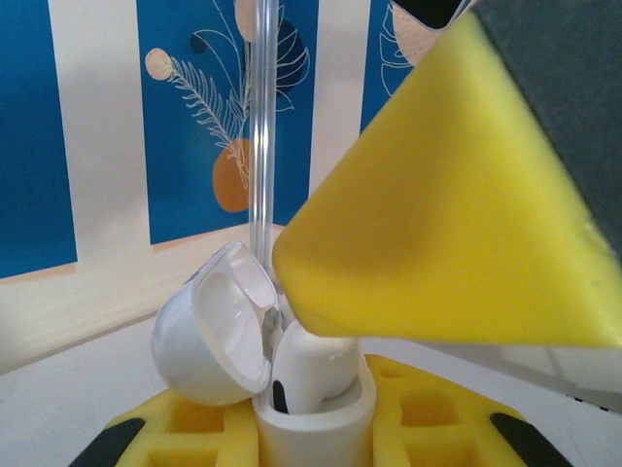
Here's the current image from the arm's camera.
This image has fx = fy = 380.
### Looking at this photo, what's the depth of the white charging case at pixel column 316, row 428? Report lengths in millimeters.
The range from the camera to the white charging case at pixel column 316, row 428 is 58 mm.

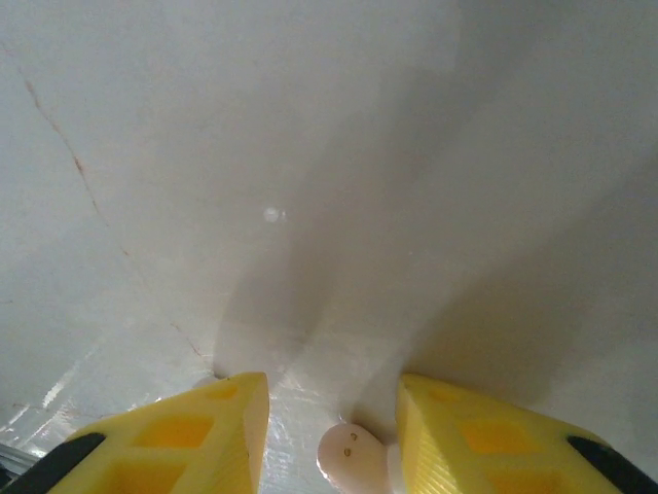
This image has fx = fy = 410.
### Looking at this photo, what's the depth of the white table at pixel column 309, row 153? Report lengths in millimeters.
The range from the camera to the white table at pixel column 309, row 153 is 65 mm.

